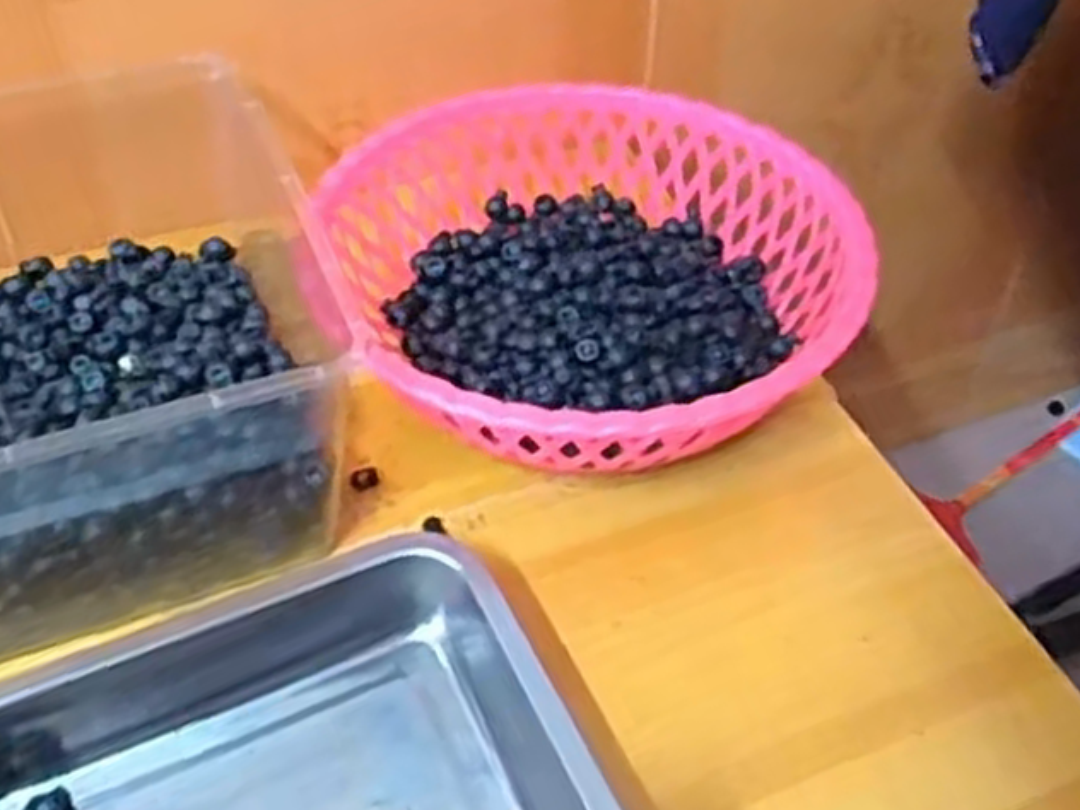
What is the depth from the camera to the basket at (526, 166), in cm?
68.8
